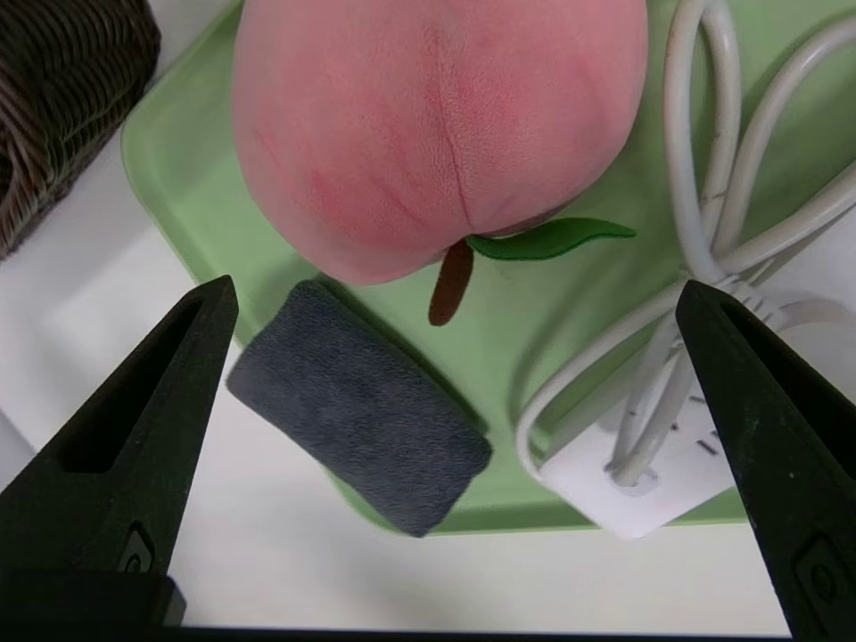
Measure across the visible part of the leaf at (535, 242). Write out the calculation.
Real span ~ 4.3 cm
Opposite edges: (479, 253), (623, 225)
Span in the image = sqrt((623 - 479)**2 + (253 - 225)**2) = 147 px
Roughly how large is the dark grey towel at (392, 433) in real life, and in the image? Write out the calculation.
Real span ~ 11.3 cm
Opposite edges: (264, 329), (463, 490)
Span in the image = sqrt((463 - 264)**2 + (490 - 329)**2) = 256 px
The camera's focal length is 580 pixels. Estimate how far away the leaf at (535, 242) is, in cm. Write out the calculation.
Distance from the camera = focal length * real span / span in the image = 580 * 4.3 / 147 = 17.0 cm
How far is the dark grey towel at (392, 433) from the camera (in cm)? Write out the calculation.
Distance from the camera = focal length * real span / span in the image = 580 * 11.3 / 256 = 25.6 cm
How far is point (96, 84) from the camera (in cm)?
22.1
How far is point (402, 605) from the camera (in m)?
0.41
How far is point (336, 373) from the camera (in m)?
0.25
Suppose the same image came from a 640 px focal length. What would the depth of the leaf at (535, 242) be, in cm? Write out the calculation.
Distance from the camera = focal length * real span / span in the image = 640 * 4.3 / 147 = 18.7 cm
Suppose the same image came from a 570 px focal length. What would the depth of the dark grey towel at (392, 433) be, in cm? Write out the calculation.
Distance from the camera = focal length * real span / span in the image = 570 * 11.3 / 256 = 25.2 cm
